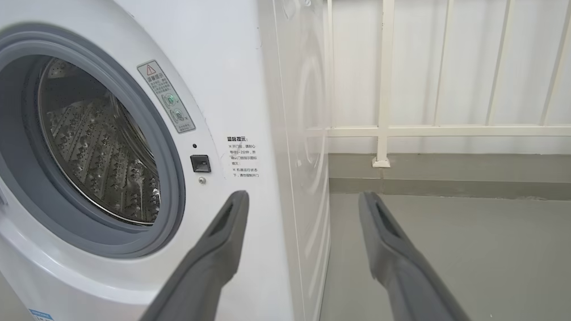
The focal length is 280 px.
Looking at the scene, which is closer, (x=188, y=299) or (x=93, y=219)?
(x=188, y=299)

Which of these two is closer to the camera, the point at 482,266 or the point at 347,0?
the point at 482,266

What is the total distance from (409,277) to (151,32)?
0.31 m

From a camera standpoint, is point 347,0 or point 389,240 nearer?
point 389,240

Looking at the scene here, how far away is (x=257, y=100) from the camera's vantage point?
27.9 cm

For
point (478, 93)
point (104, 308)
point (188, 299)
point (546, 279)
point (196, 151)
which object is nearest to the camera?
point (188, 299)

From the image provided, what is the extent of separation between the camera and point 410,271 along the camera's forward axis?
7.1cm

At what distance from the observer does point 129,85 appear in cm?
32.9

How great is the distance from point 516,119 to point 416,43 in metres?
0.53

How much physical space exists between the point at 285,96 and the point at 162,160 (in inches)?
6.80

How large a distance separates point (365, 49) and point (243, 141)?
106.7 centimetres

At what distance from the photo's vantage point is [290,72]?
35.0 centimetres

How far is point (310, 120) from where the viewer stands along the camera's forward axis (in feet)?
1.63

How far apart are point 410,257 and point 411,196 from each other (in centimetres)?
118.3

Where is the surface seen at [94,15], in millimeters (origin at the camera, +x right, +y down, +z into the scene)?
(-205, -155, 306)

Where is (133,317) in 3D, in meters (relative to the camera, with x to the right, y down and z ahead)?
(-0.272, 0.280, 0.481)

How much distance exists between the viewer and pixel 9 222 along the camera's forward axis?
497mm

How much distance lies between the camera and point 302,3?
0.41 m

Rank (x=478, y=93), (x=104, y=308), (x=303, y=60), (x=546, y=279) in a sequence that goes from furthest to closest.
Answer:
(x=478, y=93) → (x=546, y=279) → (x=104, y=308) → (x=303, y=60)

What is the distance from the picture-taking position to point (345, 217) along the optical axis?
104.1 centimetres

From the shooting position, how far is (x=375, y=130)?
1216mm

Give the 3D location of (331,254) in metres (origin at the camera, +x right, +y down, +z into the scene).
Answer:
(0.144, 0.301, 0.865)

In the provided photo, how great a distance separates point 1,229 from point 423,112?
4.557ft
